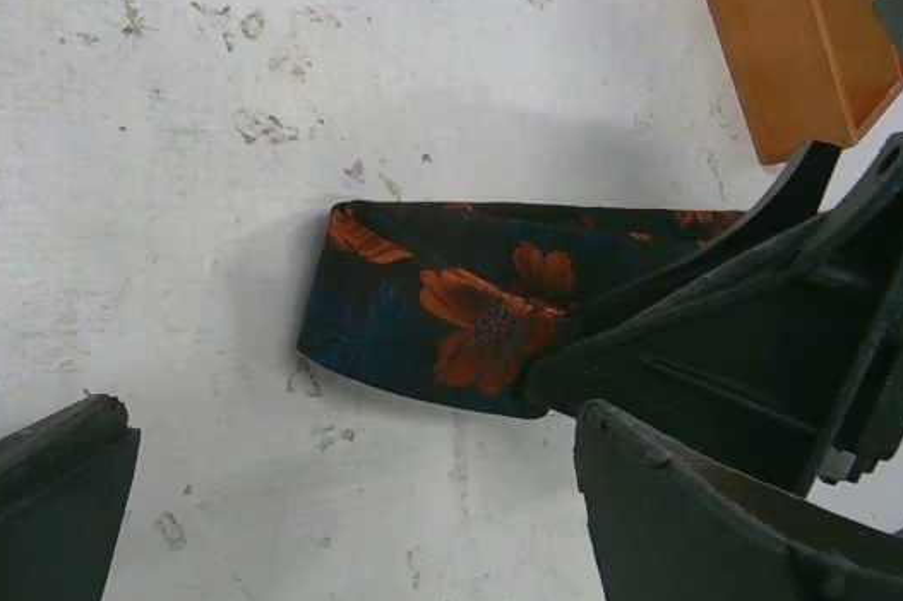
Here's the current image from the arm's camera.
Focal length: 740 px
(1) Would the curled fabric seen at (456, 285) remain out ahead of the end effector after it moves 4 in forward?
Solution: no
(2) From the wrist camera view, is the curled fabric on the gripper's left side?
Solution: no
